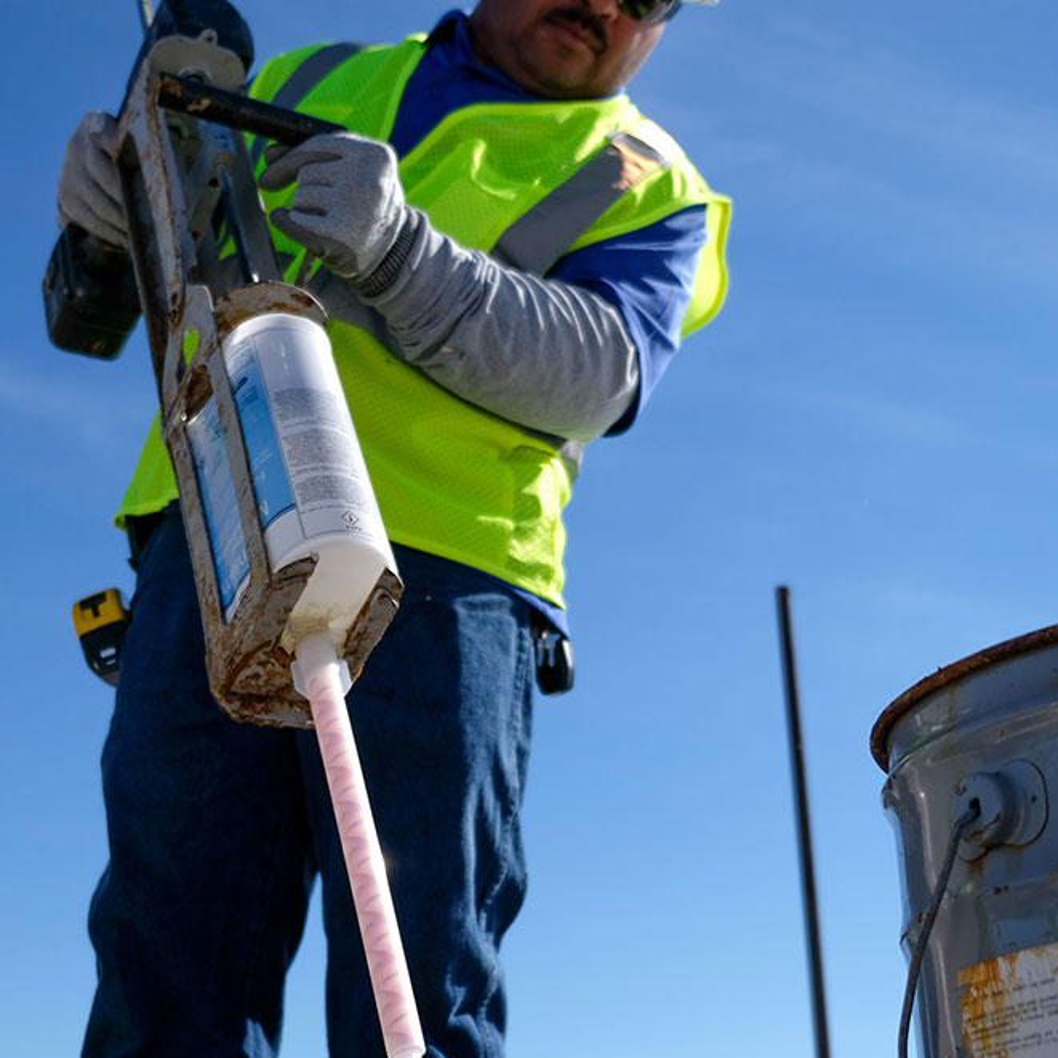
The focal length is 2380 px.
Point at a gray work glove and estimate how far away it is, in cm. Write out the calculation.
Position in the image: (340, 200)
Opposite edges: (300, 144), (384, 260)
Size in pixels = sqrt((384 - 300)^2 + (260 - 144)^2) = 143 px
True size ≈ 12.5 cm
Distance from the camera = focal length * true size / size in pixels = 2380 * 12.5 / 143 = 208.0 cm
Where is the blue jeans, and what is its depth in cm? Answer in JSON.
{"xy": [231, 967], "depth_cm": 221.5}
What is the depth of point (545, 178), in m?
2.364
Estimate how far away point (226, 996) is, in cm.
220.8
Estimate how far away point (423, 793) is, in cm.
215.1
